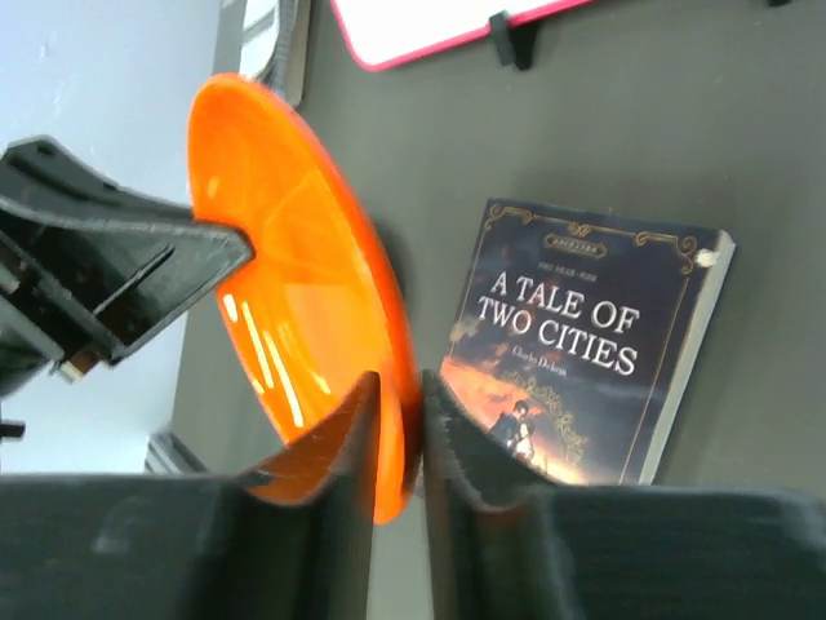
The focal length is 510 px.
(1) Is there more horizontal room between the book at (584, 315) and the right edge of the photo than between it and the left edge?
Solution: no
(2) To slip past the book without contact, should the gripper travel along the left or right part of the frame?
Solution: left
